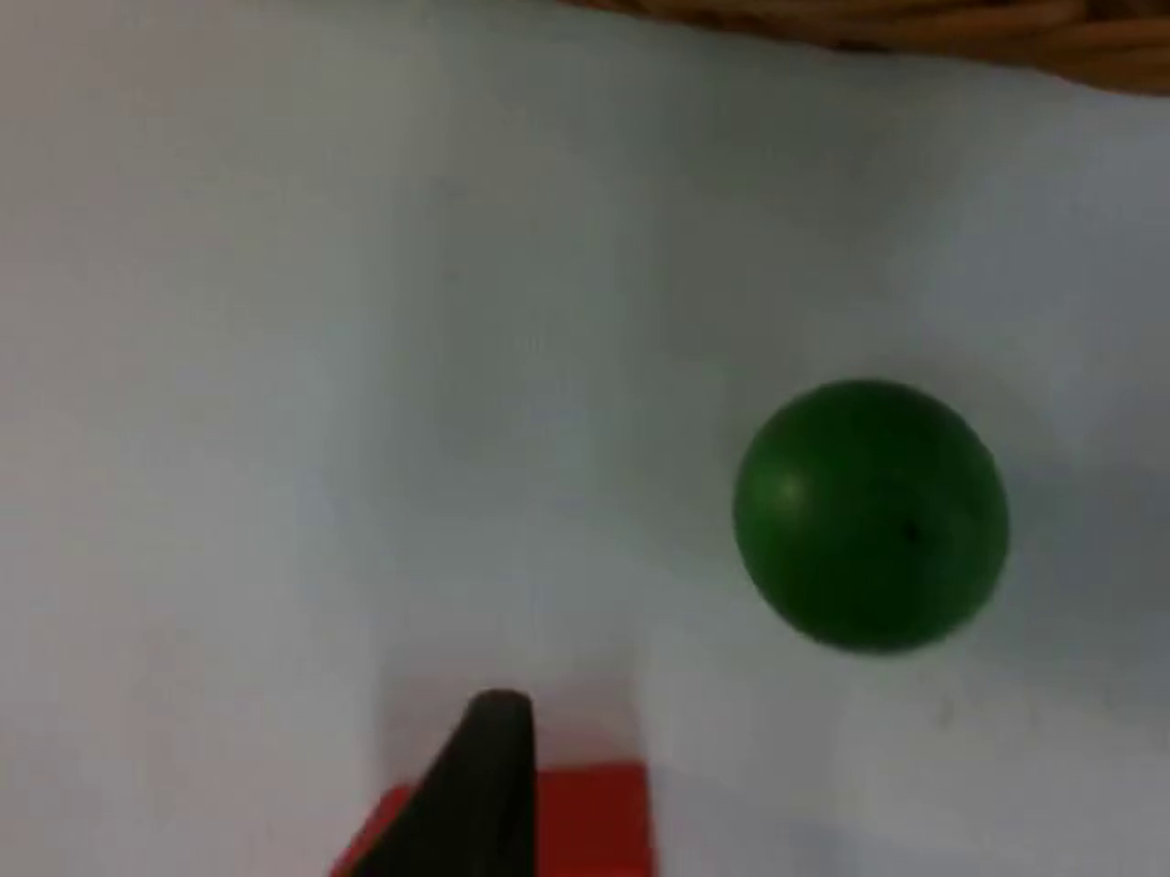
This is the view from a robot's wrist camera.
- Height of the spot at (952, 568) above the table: 0.038m
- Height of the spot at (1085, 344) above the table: 0.000m
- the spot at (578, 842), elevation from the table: 0.026m
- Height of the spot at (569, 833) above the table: 0.023m
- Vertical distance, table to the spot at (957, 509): 0.038m
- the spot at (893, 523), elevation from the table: 0.041m
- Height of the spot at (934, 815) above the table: 0.000m
